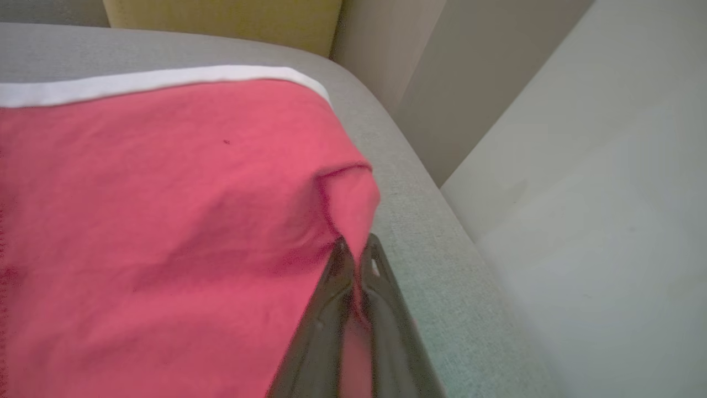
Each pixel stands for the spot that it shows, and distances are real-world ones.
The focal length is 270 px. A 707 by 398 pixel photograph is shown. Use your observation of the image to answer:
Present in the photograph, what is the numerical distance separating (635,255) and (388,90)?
0.424 metres

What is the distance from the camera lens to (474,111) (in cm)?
44.1

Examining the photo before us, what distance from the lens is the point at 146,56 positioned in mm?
223

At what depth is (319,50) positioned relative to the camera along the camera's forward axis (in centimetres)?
42.7

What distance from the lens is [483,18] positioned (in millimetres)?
297

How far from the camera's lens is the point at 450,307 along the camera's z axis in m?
0.177

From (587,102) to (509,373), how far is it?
43.7 centimetres

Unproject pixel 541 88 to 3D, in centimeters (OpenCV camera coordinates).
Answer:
(31.3, -22.1, 44.3)

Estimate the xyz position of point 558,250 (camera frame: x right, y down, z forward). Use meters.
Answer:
(0.335, 0.048, 0.438)

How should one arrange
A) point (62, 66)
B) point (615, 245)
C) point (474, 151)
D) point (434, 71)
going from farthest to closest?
1. point (474, 151)
2. point (615, 245)
3. point (434, 71)
4. point (62, 66)

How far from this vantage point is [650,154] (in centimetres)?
34.3

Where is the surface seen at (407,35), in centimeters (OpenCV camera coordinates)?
(6.6, -22.6, 32.7)

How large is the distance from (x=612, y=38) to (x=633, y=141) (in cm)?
14.5

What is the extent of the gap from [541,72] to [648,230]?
28.9cm

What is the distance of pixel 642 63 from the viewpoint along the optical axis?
1.085ft

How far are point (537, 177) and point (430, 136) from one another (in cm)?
21.1

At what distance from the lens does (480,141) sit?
1.735 feet

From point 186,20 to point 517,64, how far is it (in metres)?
0.449

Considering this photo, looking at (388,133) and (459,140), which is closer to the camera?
(388,133)

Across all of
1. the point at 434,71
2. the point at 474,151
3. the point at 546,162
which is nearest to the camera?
the point at 434,71

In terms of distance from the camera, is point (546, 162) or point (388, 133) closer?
point (388, 133)

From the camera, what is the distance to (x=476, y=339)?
0.559ft

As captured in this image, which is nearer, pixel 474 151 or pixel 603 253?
pixel 603 253
